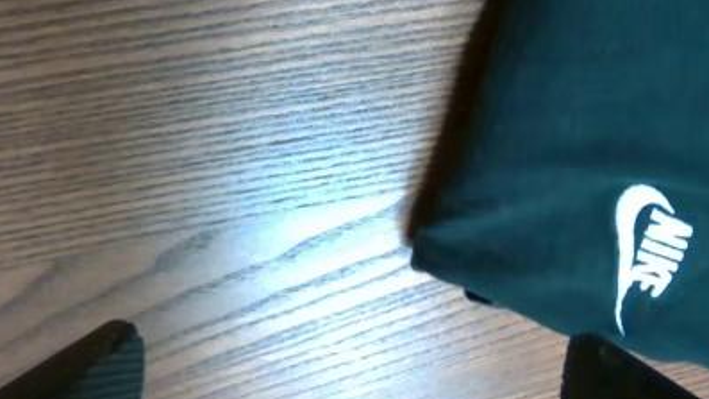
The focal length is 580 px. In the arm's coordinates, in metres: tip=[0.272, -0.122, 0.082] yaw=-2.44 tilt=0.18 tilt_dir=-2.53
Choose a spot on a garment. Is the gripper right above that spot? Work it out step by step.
Garment: pixel (695, 118)
Where the gripper would land: (301, 120)
Gap right in the picture: about 0.126 m
Gap up in the picture: about -0.001 m
Picture right, in the arm's axes = (cos(yaw), sin(yaw)) = (cos(-2.44), sin(-2.44)) = (-0.764, -0.645)
Picture up, in the arm's axes = (-sin(yaw), cos(yaw)) = (0.645, -0.764)
Move = gap right * picture right + gap up * picture up = 0.126 * (-0.764, -0.645) + (-0.001) * (0.645, -0.764) = (-0.097, -0.081) m
New position = tip + move = (0.272, -0.122) + (-0.097, -0.081) = (0.175, -0.203) m
Length of the move = sqrt((-0.097)^2 + (-0.081)^2) = 0.126 m
Lined up (within 0.02 m)? 0.126 >= 0.02, so no
